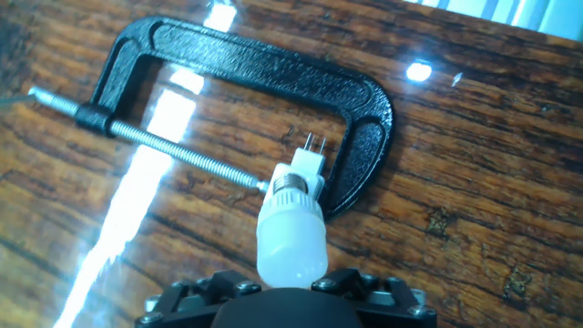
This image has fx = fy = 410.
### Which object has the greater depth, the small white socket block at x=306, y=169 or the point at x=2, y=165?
The point at x=2, y=165 lies farther out.

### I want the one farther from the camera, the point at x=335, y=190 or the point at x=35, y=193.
The point at x=35, y=193 is the farther one.

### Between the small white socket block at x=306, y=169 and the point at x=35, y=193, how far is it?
Estimated: 295 millimeters.

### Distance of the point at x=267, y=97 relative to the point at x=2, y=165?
304 millimeters

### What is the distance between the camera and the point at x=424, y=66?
I'd estimate 372 millimeters.

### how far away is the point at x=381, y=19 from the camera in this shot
About 386 millimeters from the camera.

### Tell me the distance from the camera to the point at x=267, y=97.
About 398 millimeters.

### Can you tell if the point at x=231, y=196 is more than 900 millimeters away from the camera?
No

